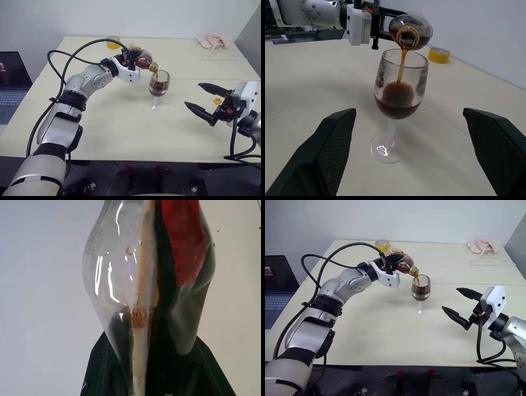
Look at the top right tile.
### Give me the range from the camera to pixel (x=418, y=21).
about 0.220 m

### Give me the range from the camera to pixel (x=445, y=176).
about 0.272 m

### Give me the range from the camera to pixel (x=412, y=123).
about 0.365 m

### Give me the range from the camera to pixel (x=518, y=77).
about 0.590 m

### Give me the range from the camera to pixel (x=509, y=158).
about 0.064 m

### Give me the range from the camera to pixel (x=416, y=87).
about 0.200 m

